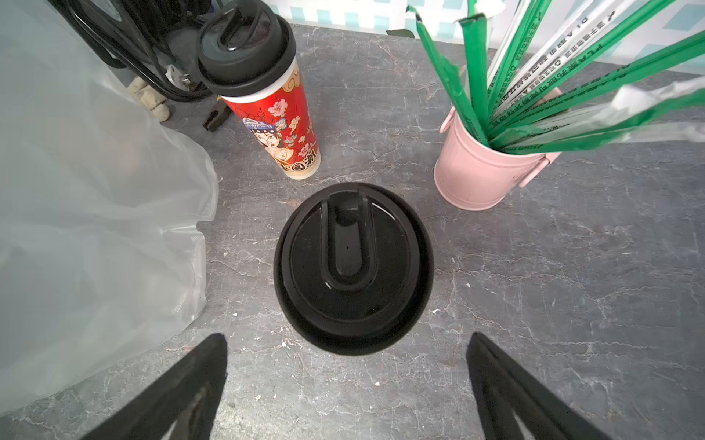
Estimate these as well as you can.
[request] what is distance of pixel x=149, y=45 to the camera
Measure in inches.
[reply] 14.4in
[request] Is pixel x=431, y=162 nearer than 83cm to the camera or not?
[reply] yep
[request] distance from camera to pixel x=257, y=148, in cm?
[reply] 39.1cm
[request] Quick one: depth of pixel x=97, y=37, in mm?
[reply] 358mm
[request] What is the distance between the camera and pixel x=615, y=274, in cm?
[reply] 26.8cm
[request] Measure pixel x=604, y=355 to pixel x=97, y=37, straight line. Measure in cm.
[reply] 73.0cm
